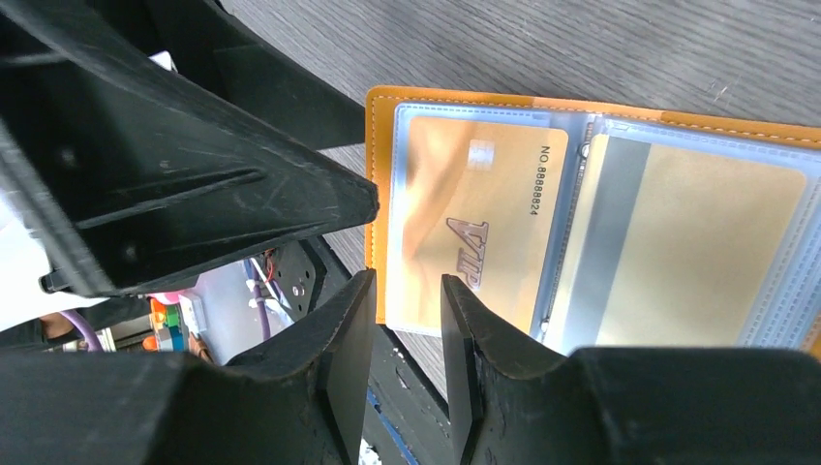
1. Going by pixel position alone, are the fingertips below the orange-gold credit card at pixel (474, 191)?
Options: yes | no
yes
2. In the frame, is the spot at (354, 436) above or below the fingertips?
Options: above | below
below
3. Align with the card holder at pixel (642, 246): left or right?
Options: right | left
right
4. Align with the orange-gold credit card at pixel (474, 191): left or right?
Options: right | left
right
